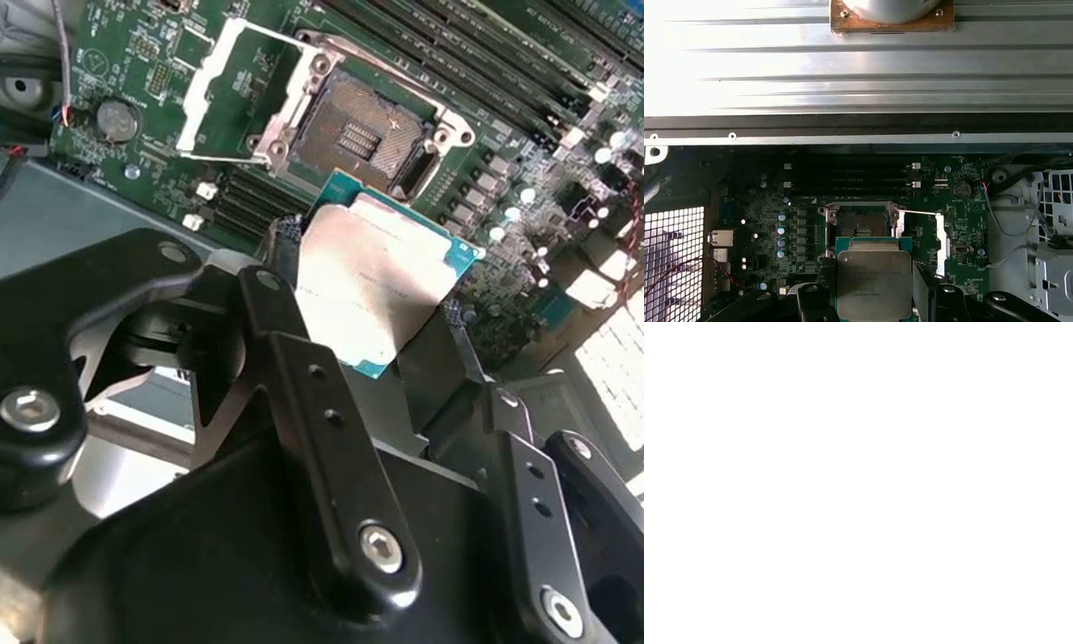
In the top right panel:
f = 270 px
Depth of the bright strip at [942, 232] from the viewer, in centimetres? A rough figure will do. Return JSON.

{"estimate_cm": 25}

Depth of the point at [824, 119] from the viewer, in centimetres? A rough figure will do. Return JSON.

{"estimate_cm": 16}

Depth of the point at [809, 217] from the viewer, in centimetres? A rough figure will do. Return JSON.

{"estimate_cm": 31}

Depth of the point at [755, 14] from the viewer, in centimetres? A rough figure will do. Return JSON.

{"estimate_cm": 35}

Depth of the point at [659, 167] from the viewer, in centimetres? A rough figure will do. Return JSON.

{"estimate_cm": 18}

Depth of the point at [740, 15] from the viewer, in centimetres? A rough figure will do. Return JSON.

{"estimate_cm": 35}

